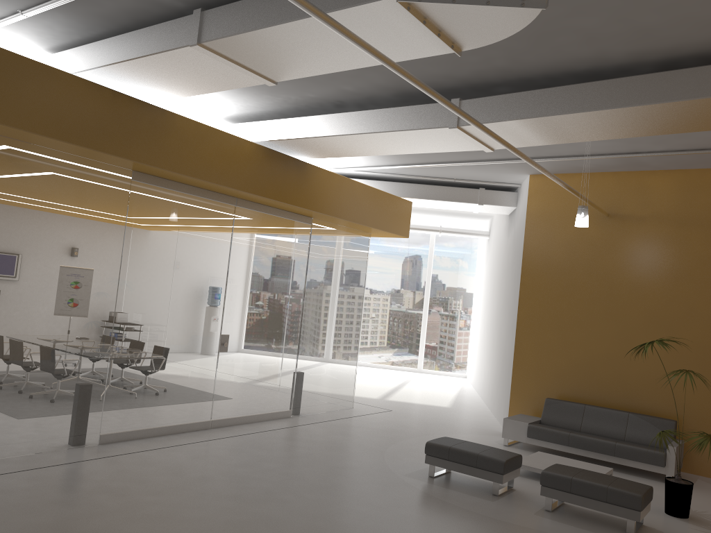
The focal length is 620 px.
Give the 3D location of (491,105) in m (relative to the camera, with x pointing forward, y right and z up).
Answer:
(6.55, 1.44, 1.72)

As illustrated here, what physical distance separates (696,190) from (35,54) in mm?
9192

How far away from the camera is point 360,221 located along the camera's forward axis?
10449 millimetres

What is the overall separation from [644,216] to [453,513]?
596cm

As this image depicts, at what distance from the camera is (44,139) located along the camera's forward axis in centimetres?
619

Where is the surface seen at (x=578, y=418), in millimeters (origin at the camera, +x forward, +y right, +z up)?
(9464, 3431, -2343)

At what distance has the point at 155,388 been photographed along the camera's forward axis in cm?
787

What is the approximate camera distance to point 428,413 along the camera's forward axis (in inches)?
459

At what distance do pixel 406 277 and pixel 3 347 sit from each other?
13644 mm

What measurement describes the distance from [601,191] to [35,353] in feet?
27.8

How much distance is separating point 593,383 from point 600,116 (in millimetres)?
5210

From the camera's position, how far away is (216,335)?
864cm

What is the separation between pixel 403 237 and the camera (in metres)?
11.7

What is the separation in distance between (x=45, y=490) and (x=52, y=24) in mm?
4593

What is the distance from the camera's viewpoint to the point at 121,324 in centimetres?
742

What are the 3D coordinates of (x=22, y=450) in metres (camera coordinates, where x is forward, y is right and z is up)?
(6.53, -3.53, -1.95)

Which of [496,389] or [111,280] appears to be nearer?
[111,280]

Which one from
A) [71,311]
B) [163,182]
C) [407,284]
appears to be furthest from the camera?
[407,284]

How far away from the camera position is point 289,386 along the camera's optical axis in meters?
9.96

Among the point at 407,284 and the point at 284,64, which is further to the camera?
the point at 407,284

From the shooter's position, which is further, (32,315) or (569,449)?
(569,449)

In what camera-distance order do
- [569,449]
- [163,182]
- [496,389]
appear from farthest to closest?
1. [496,389]
2. [569,449]
3. [163,182]

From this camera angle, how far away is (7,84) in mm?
5748
